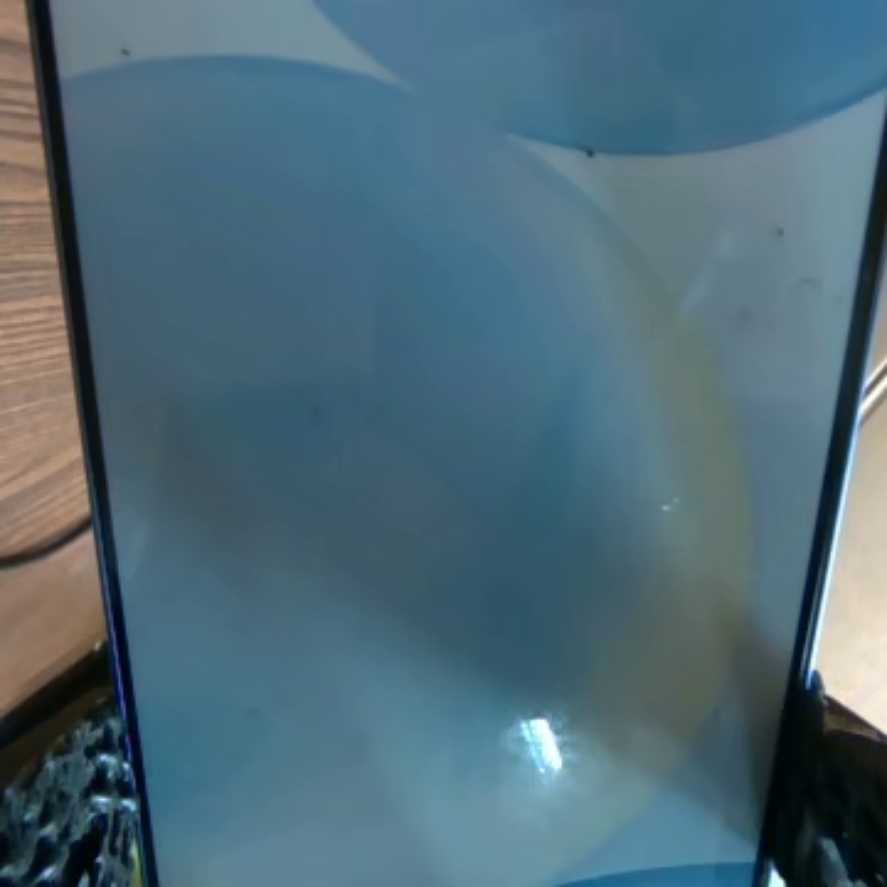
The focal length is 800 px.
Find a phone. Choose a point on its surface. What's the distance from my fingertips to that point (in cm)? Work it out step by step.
Where the fingertips would meet: at (462, 728), depth: about 9.5 cm
Phone: at (476, 232), depth: about 6.6 cm
Forward = object depth - fingertip depth = 6.6 - 9.5 = -2.9 cm
Right of the fingertips: about 0.1 cm
Down from the fingertips: about -5.1 cm
Total distance = sqrt(forward^2 + right^2 + down^2) = sqrt((-2.9)^2 + 0.1^2 + (-5.1)^2) = 5.9 cm
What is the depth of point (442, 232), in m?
0.07
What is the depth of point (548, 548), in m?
0.08
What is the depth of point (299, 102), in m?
0.06
